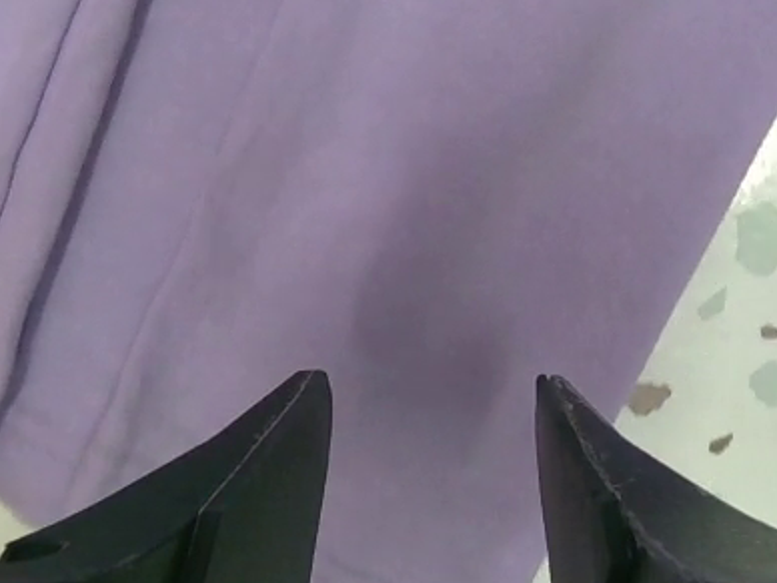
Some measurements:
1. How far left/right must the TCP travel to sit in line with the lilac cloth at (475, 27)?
Right 0.4 inches
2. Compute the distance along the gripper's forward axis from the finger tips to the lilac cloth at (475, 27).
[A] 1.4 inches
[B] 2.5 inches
B
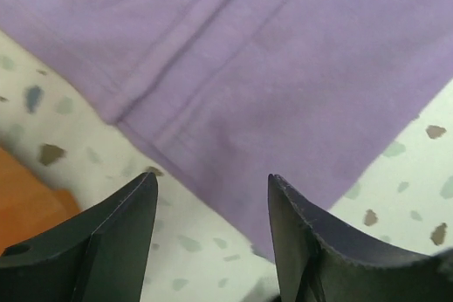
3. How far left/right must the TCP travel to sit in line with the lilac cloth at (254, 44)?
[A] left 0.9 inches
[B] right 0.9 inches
B
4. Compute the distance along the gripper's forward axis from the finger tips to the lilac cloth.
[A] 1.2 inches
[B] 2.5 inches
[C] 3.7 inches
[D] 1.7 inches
C
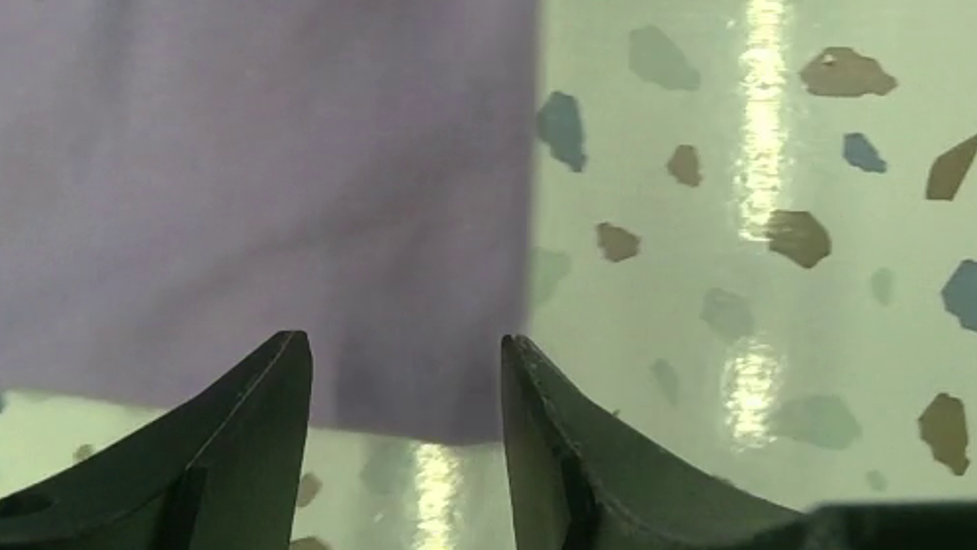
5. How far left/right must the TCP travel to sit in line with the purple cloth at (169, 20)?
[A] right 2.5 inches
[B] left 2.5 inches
B
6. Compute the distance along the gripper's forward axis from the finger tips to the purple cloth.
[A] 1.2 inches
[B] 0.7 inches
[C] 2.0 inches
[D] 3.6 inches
D
